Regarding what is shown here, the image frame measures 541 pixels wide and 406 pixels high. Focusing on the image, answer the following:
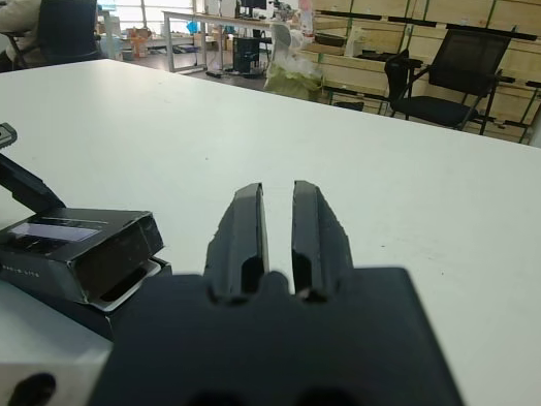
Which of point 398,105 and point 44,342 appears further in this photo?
point 398,105

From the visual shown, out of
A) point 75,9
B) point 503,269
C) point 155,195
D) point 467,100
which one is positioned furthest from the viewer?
point 467,100

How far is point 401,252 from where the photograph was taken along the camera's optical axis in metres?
0.255

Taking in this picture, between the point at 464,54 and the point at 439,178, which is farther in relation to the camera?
the point at 464,54

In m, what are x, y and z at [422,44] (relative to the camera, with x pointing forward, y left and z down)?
(2.463, -1.251, -1.298)

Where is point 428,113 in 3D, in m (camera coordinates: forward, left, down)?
(1.958, -1.034, -0.586)

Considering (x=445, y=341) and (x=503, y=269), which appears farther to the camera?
(x=503, y=269)

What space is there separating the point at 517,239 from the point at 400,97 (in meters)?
2.266

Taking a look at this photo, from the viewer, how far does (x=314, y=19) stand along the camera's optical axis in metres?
2.997

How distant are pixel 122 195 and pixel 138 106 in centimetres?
32.1

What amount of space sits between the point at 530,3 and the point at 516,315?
9.394 feet

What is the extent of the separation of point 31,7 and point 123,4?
2962 millimetres

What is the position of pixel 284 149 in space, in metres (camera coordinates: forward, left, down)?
(0.432, -0.020, -0.076)

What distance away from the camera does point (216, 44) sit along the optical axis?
16.009ft

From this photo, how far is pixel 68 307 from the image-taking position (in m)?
0.178

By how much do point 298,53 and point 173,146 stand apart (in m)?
2.779

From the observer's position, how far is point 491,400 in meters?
0.155

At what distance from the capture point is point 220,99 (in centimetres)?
63.8

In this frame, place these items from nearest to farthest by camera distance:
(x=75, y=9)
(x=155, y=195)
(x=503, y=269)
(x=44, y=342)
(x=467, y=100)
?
(x=44, y=342)
(x=503, y=269)
(x=155, y=195)
(x=75, y=9)
(x=467, y=100)

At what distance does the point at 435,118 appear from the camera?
6.330ft

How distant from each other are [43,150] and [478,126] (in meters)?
2.694

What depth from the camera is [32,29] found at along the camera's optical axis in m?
1.873

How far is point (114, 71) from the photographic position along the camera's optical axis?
0.825 m
